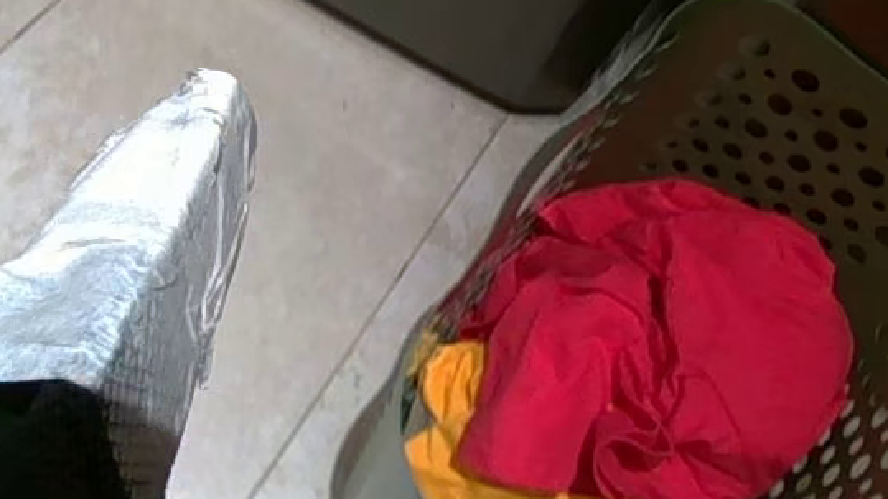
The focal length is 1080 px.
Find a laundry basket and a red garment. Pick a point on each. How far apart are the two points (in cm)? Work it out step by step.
Laundry basket: at (747, 106), depth ≈ 71.9 cm
Red garment: at (659, 320), depth ≈ 70.2 cm
Difference across the image ≈ 15.2 cm
Depth difference = 71.9 − 70.2 = 1.7 cm
Total distance = √(difference across the image² + depth difference²) = √(15.2² + 1.7²) = 15.3 cm
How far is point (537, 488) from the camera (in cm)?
64.8
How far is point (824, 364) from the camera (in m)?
0.710
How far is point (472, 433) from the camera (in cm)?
66.6
